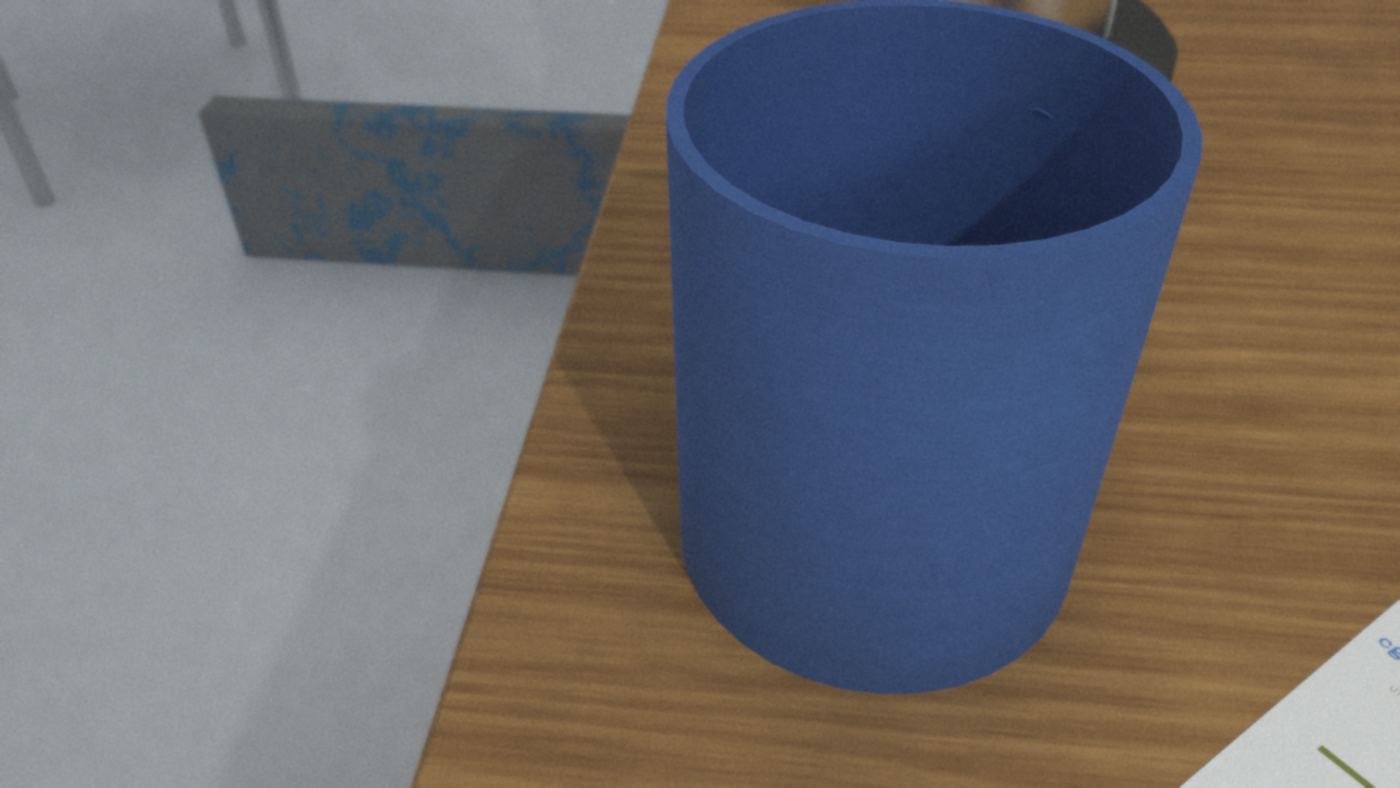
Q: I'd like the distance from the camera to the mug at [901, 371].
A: 17.8 cm
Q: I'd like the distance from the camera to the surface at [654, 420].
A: 29.4 cm
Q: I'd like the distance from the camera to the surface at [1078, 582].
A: 25.4 cm
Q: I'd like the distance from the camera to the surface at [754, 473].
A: 20.7 cm
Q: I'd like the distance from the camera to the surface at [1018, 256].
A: 16.3 cm
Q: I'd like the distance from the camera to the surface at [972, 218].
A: 25.2 cm
